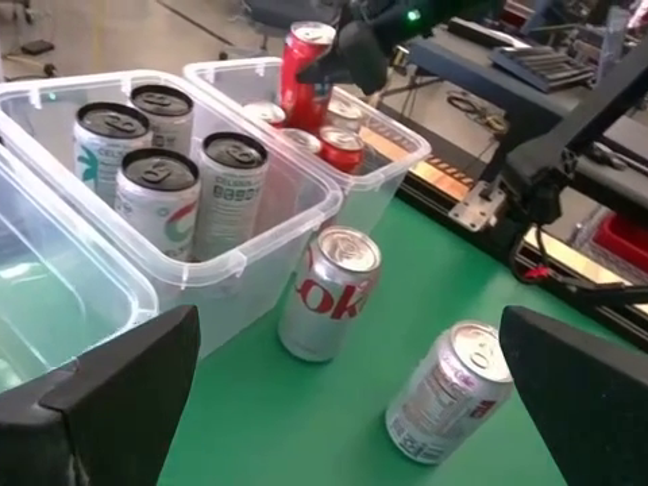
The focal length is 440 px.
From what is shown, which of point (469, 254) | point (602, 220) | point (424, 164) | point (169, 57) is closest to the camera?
point (469, 254)

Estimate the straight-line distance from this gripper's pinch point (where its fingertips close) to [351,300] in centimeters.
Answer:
25.2

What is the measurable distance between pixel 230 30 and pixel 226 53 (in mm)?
603

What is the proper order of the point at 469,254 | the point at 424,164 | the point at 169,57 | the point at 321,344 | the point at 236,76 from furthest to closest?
1. the point at 169,57
2. the point at 424,164
3. the point at 469,254
4. the point at 236,76
5. the point at 321,344

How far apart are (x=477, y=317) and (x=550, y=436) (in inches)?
19.09

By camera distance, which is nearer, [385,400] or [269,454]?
[269,454]

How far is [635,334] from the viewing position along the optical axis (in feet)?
2.010

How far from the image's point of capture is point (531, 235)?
0.719 metres

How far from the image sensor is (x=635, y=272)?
218.7 centimetres

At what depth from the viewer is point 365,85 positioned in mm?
428

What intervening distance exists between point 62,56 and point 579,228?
10.364ft

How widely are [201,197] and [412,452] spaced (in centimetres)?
27.3

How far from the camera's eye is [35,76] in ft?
7.631

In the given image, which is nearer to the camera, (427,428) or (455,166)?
(427,428)

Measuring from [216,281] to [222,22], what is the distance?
429.0cm

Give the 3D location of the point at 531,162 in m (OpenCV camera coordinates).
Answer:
(0.282, -0.109, 0.602)

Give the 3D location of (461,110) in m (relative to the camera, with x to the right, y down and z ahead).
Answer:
(1.211, -1.176, 3.903)

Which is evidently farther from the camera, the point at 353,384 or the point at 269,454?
the point at 353,384

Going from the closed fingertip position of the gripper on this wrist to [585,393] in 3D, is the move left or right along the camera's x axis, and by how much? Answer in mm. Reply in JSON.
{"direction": "right", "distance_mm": 40}

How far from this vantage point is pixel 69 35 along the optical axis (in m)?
2.818

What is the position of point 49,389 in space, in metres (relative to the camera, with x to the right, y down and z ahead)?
(-0.040, 0.022, 0.062)

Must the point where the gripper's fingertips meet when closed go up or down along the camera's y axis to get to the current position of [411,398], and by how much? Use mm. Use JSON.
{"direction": "down", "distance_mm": 105}

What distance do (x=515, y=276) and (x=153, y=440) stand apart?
649mm

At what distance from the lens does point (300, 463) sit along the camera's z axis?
341 millimetres

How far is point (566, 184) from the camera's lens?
0.595m

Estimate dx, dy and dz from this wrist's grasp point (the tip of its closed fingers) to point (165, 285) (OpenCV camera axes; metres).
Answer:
(-0.100, 0.005, 0.143)

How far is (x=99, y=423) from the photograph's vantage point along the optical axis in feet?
0.208
